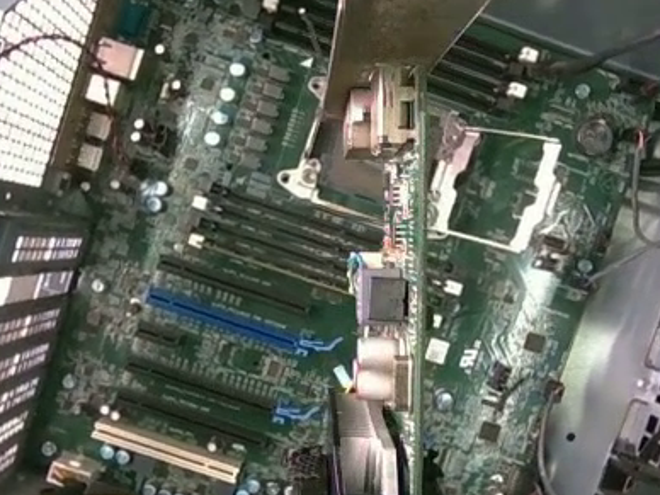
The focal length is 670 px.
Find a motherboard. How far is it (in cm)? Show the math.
Pixel: (204, 356)
Opposite edges: (64, 180), (572, 336)
Size in the image = sqrt((572 - 64)^2 + (336 - 180)^2) = 531 px
True size: about 30.3 cm
Depth = focal length * true size / size in the image = 670 * 30.3 / 531 = 38.2 cm
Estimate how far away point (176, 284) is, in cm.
38.5
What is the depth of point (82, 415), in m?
0.389
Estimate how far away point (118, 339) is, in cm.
38.7
